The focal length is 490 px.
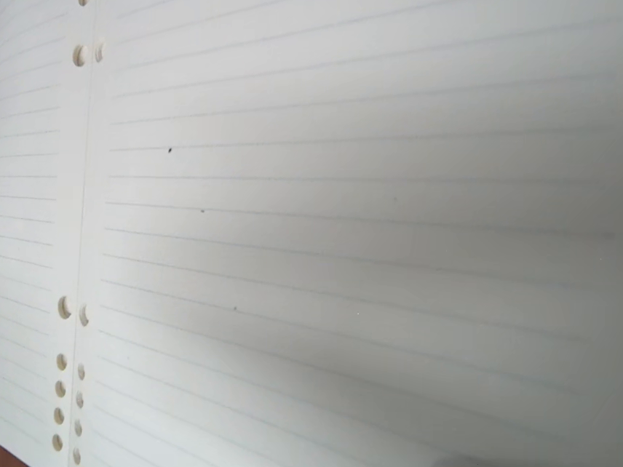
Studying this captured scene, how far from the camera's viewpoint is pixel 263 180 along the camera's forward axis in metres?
0.127

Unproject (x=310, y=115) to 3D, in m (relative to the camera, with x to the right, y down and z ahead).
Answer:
(-0.002, -0.026, 0.121)

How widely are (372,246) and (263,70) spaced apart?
0.052 metres

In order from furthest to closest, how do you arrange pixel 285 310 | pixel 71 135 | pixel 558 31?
1. pixel 71 135
2. pixel 285 310
3. pixel 558 31

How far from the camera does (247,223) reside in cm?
12.9

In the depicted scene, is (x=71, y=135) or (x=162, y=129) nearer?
(x=162, y=129)

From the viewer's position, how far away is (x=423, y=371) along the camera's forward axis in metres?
0.107

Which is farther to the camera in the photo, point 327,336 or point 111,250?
point 111,250

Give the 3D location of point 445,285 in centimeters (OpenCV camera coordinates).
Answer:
(2.4, 1.0, 10.6)

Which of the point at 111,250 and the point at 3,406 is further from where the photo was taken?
the point at 3,406

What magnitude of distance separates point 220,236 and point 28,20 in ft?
0.507

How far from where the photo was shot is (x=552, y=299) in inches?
3.84

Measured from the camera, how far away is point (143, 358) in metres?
0.147

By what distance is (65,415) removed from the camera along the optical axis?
168 mm

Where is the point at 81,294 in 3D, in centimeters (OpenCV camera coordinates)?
(-8.5, 2.1, 16.6)

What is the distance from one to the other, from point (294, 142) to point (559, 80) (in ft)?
0.169

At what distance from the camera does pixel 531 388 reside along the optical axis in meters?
0.098

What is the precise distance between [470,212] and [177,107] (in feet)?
0.284

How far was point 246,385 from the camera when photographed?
12.7 centimetres

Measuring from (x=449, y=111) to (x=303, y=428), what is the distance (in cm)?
7.2

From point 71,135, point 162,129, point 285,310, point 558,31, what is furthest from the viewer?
point 71,135

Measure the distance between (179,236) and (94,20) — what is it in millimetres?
93

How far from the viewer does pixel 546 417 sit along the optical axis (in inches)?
3.81
